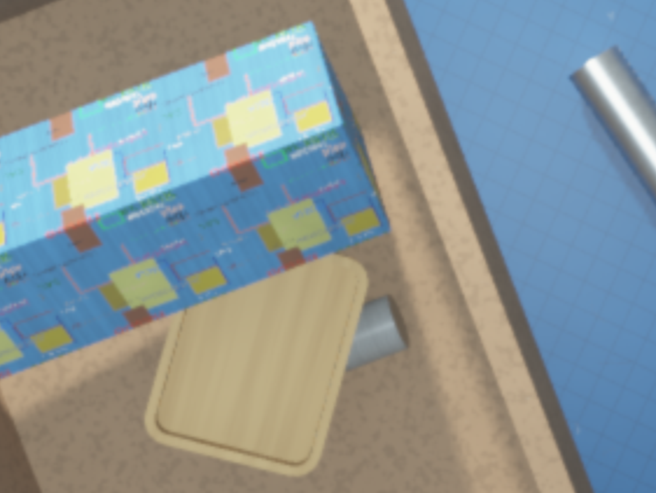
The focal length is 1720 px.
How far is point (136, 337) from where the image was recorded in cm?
83.8

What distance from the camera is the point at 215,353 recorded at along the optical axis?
79.2cm

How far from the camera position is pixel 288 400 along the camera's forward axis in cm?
79.3

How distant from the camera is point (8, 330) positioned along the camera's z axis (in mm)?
741

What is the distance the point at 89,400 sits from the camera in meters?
0.845

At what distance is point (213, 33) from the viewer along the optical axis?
0.818 m

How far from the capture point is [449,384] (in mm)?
814
